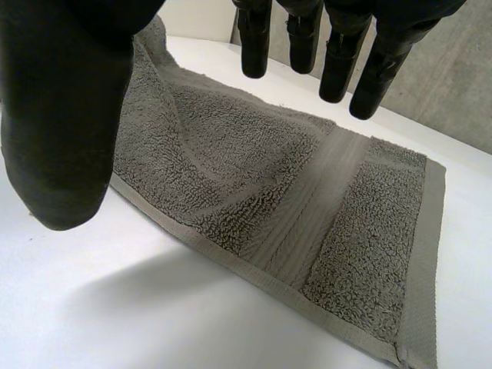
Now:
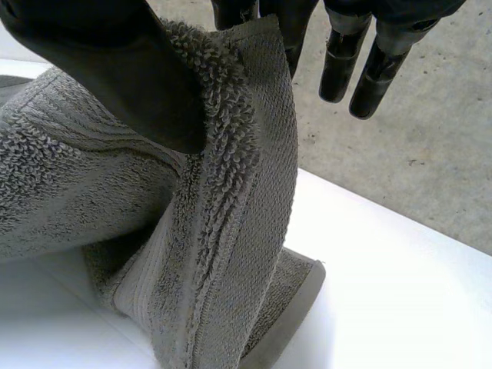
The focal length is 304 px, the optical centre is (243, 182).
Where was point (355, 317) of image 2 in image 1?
out of view
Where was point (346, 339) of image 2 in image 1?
out of view
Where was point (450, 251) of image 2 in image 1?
out of view
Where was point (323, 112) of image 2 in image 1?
out of view
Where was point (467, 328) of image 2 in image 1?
out of view
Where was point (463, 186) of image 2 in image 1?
out of view
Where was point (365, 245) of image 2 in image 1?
out of view
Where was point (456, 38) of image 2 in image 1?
out of view
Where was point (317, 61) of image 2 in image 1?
out of view
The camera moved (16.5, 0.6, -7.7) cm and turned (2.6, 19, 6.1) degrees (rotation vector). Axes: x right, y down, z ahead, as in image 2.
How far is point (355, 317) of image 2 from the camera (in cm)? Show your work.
Match in image 1: out of view, so can't triangulate
Depth by eye: about 36.7 cm
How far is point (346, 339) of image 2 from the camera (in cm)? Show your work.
Match in image 1: out of view, so can't triangulate
Depth by eye: about 33.7 cm
